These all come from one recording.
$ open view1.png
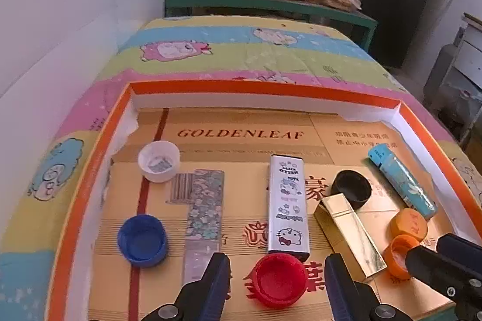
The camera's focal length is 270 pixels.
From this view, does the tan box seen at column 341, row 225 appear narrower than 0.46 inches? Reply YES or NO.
NO
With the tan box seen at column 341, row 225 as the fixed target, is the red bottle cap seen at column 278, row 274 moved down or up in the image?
Up
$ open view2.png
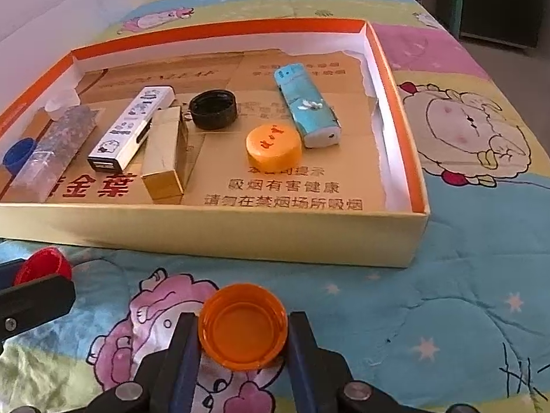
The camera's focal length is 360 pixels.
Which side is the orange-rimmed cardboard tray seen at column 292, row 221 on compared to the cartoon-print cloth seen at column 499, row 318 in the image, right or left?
Left
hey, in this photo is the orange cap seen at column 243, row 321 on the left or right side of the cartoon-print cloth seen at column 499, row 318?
Left
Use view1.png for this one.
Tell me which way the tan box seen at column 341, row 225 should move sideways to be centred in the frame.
Left
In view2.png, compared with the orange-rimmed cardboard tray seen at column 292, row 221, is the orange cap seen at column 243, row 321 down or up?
Down
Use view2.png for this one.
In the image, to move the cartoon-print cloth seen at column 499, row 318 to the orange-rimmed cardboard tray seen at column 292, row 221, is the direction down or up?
Up
